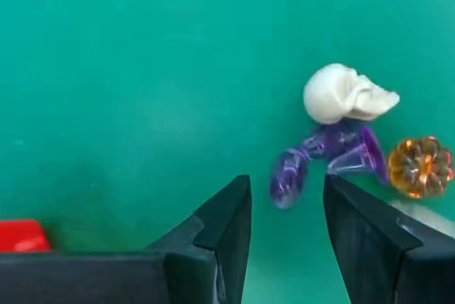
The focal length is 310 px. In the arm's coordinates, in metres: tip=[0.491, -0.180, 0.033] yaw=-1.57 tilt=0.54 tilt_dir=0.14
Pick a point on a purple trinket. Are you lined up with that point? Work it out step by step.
Purple trinket: at (326, 148)
Where the gripper would land: (287, 190)
Offset right in the image ~ 0.015 m
Offset up in the image ~ 0.016 m
Image right, in the arm's axes = (cos(yaw), sin(yaw)) = (cos(-1.57), sin(-1.57)) = (0.001, -1.000)
Image up, in the arm's axes = (-sin(yaw), cos(yaw)) = (1.000, 0.001)
Move = offset right * image right + offset up * image up = 0.015 * (0.001, -1.000) + 0.016 * (1.000, 0.001) = (0.016, -0.015) m
Target = tip + move = (0.491, -0.180) + (0.016, -0.015) = (0.507, -0.195) m
Length of the move = sqrt(0.016**2 + (-0.015)**2) = 0.022 m
Lined up (within 0.02 m)? 0.022 >= 0.02, so no
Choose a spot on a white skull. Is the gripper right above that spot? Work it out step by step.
White skull: at (346, 95)
Where the gripper would land: (287, 190)
Offset right in the image ~ 0.021 m
Offset up in the image ~ 0.032 m
Image right, in the arm's axes = (cos(yaw), sin(yaw)) = (cos(-1.57), sin(-1.57)) = (0.001, -1.000)
Image up, in the arm's axes = (-sin(yaw), cos(yaw)) = (1.000, 0.001)
Move = offset right * image right + offset up * image up = 0.021 * (0.001, -1.000) + 0.032 * (1.000, 0.001) = (0.032, -0.021) m
Target = tip + move = (0.491, -0.180) + (0.032, -0.021) = (0.523, -0.201) m
Length of the move = sqrt(0.032**2 + (-0.021)**2) = 0.038 m
Lined up (within 0.02 m)? 0.038 >= 0.02, so no
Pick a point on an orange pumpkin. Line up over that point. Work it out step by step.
Orange pumpkin: at (418, 164)
Where the gripper would land: (287, 190)
Offset right in the image ~ 0.048 m
Offset up in the image ~ 0.009 m
Image right, in the arm's axes = (cos(yaw), sin(yaw)) = (cos(-1.57), sin(-1.57)) = (0.001, -1.000)
Image up, in the arm's axes = (-sin(yaw), cos(yaw)) = (1.000, 0.001)
Move = offset right * image right + offset up * image up = 0.048 * (0.001, -1.000) + 0.009 * (1.000, 0.001) = (0.009, -0.048) m
Target = tip + move = (0.491, -0.180) + (0.009, -0.048) = (0.500, -0.228) m
Length of the move = sqrt(0.009**2 + (-0.048)**2) = 0.049 m
Lined up already (within 0.02 m)? 0.049 >= 0.02, so no
